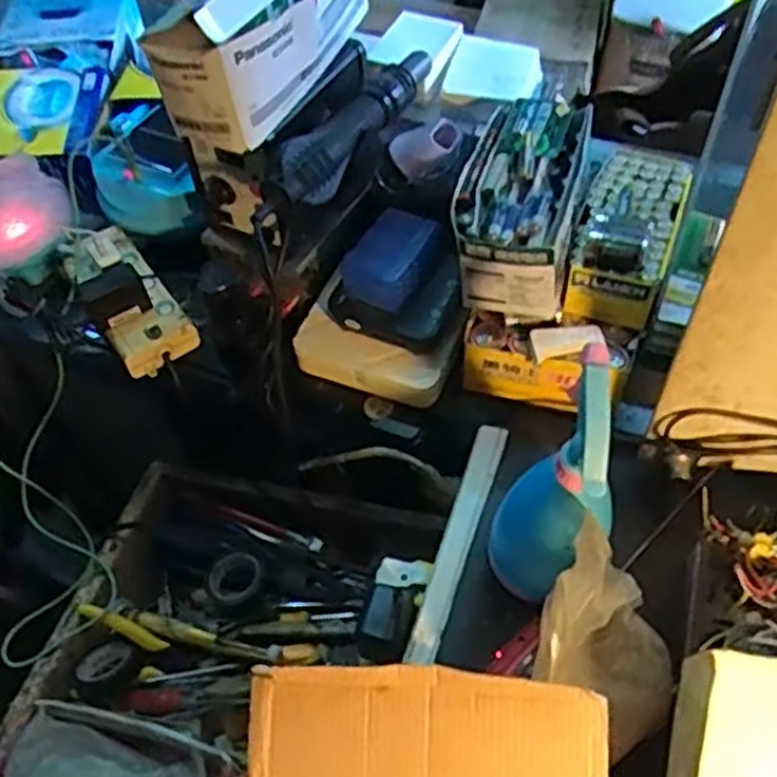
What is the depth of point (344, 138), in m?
0.634
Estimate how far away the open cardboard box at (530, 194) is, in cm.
68.8
